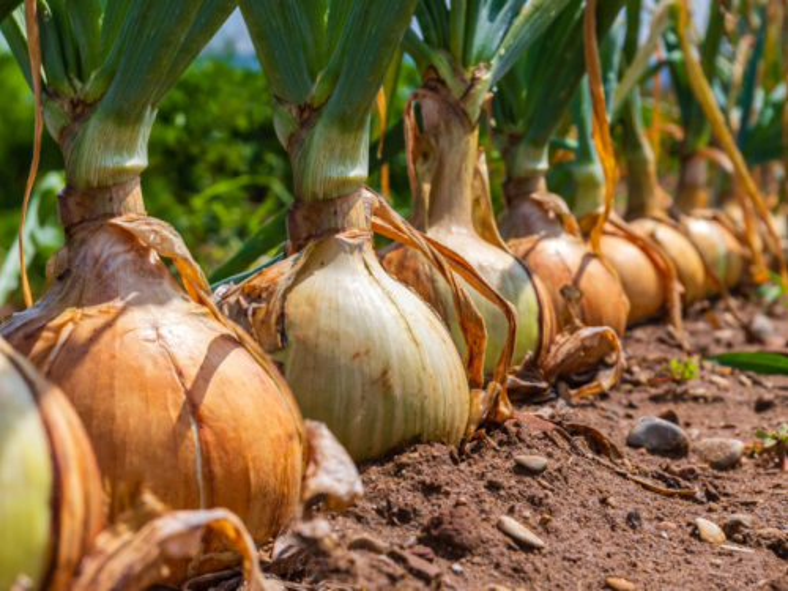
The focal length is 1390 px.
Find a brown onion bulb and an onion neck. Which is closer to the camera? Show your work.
Brown onion bulb: at (568, 265), depth ≈ 88.7 cm
Onion neck: at (451, 166), depth ≈ 79.3 cm
Depths: 79.3 < 88.7
Closer: onion neck
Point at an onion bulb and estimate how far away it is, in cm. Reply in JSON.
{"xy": [355, 338], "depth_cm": 62.4}
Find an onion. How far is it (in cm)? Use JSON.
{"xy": [457, 229], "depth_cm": 79.1}
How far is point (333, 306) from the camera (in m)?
0.63
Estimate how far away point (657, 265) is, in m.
1.03
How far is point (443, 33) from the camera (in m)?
0.80
